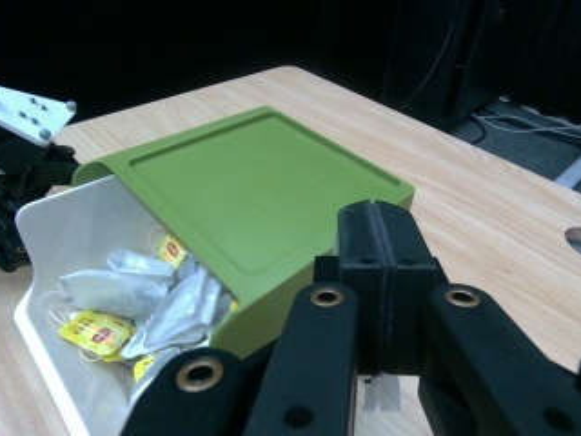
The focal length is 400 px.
Q1. Does the tag at (95, 331) measure less than 0.05 metres from side to side? Answer in JSON.
A1. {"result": true}

Q2. Camera distance of the tag at (95, 331), in m? Answer in JSON.
A2. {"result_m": 0.237}

Q3. Distance from the tag at (95, 331) to the green lid at (246, 182), in m? Answer in JSON.
A3. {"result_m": 0.130}

Q4. Estimate the camera's range to the green lid. Answer in m. Answer in JSON.
A4. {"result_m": 0.223}

